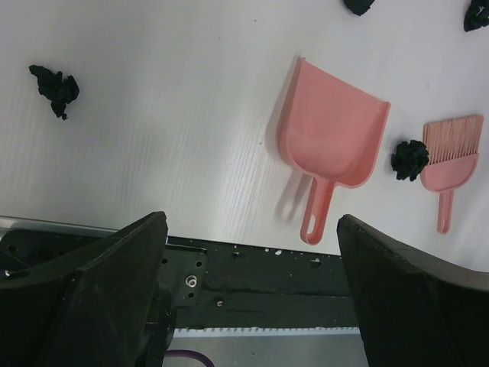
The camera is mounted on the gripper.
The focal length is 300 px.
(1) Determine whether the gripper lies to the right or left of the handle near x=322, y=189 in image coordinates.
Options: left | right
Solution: left
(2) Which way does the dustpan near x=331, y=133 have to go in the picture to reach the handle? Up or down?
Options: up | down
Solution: down
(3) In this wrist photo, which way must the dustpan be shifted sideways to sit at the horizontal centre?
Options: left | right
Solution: left
